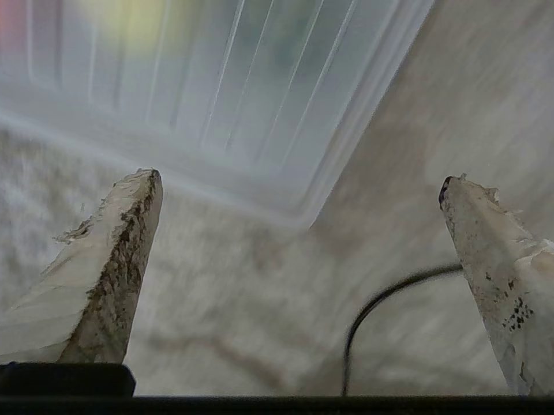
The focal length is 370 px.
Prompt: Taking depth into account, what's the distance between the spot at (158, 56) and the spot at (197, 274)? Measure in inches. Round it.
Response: Looks like 8 in.

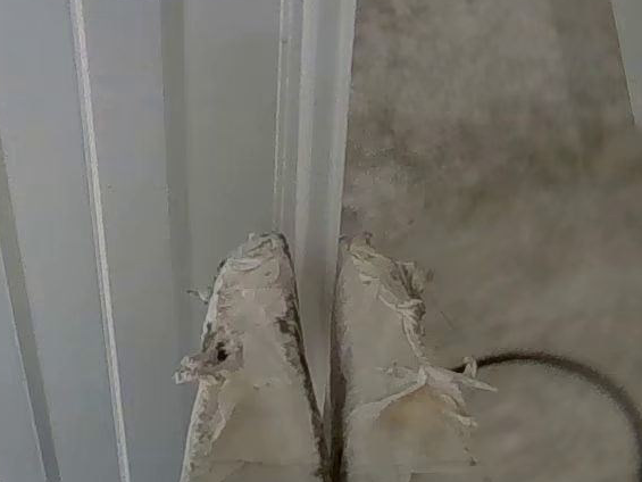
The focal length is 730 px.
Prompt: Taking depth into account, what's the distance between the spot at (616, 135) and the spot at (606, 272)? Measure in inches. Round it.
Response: Looks like 4 in.

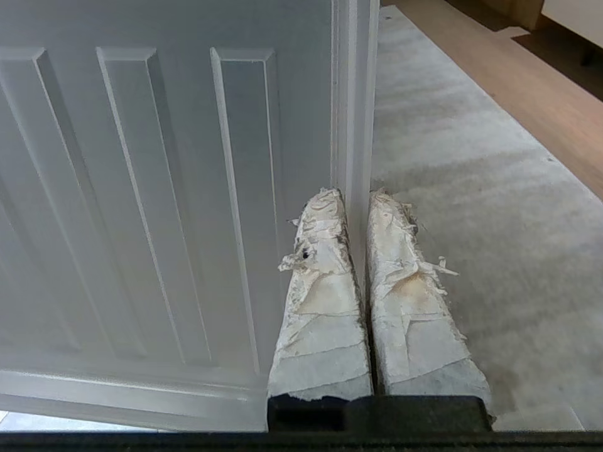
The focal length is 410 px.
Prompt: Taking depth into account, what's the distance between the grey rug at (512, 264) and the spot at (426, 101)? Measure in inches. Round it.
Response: Looks like 27 in.

